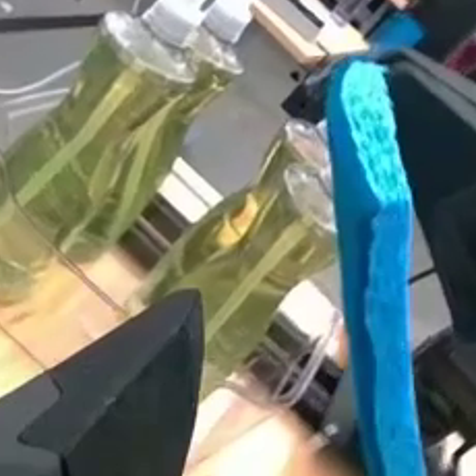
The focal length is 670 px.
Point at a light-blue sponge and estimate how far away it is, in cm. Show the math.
Pixel: (373, 201)
Opposite edges: (342, 283), (405, 276)
Size in pixels = √((405 - 342)² + (283 - 276)²) = 63 px
Actual size ≈ 1.3 cm
Depth = focal length · actual size / size in pixels = 670 · 1.3 / 63 = 13.8 cm
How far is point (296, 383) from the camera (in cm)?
56.9
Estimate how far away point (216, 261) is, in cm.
41.1
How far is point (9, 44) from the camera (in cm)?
229.0
